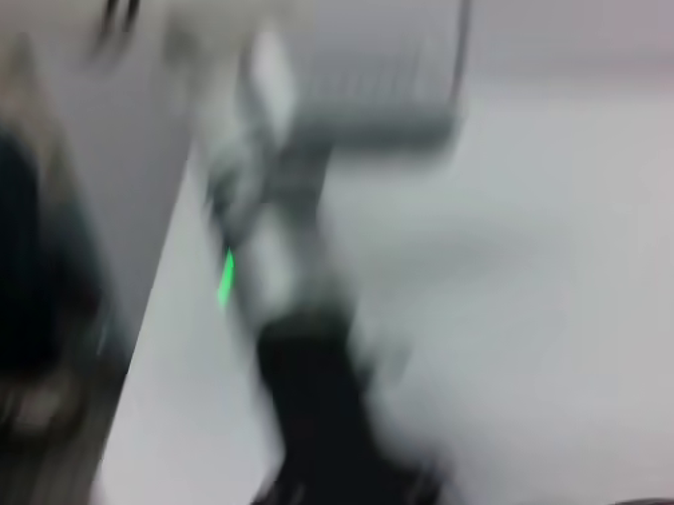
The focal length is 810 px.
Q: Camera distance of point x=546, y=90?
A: Close to 72.4 centimetres.
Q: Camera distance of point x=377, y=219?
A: Close to 68.4 centimetres.
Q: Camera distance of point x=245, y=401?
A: Close to 55.8 centimetres.
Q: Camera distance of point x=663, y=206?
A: Close to 67.5 centimetres.
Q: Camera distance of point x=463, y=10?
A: Close to 67.1 centimetres.
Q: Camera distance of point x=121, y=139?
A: Close to 77.7 centimetres.
